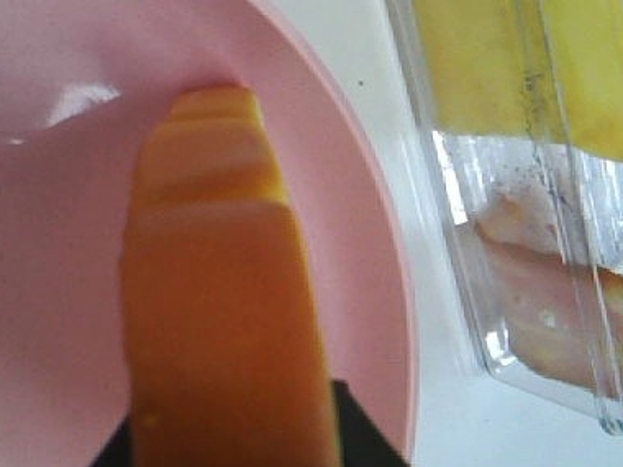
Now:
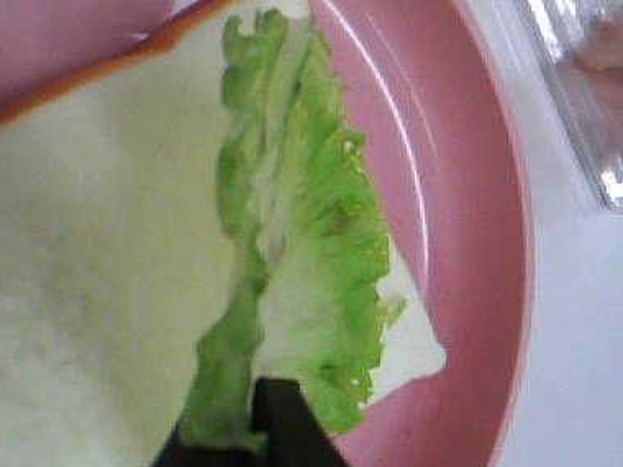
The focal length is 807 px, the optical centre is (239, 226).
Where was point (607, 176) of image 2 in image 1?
[491, 341]
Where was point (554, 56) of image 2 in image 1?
[457, 220]
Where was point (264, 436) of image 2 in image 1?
on the gripper
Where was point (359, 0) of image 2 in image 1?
[283, 148]
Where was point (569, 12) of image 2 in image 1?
[478, 184]
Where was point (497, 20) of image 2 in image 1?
[408, 176]
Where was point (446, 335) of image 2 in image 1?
out of view
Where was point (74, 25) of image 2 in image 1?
out of view
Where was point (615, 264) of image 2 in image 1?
[488, 427]
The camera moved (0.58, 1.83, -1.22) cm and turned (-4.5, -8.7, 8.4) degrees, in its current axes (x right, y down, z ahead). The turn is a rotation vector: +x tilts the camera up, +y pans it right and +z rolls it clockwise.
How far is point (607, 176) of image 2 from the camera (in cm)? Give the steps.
In image 1: (491, 341)
Lens distortion: small
Without the rotation = (491, 341) rotated by (4.5, 8.7, -8.4) degrees = (641, 233)
Shift in y = 233 - 176 = 57 px
Pixels from centre = 233 - 226 = 7 px
Depth = (focal length * move down - pixels from centre * move ahead) / shift = (807 * 1.83 - 7 * (-1.22)) / 57 = (1476.81 - (-8.54)) / 57 = 1485.35 / 57 = 26.1 cm
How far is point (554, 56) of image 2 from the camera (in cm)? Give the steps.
In image 1: (457, 220)
Lens distortion: small
Without the rotation = (457, 220) rotated by (4.5, 8.7, -8.4) degrees = (588, 111)
Shift in y = 111 - 56 = 55 px
Pixels from centre = 111 - 226 = -115 px
Depth = (focal length * move down - pixels from centre * move ahead) / shift = (807 * 1.83 - (-115) * (-1.22)) / 55 = (1476.81 - 140.3) / 55 = 1336.51 / 55 = 24.3 cm
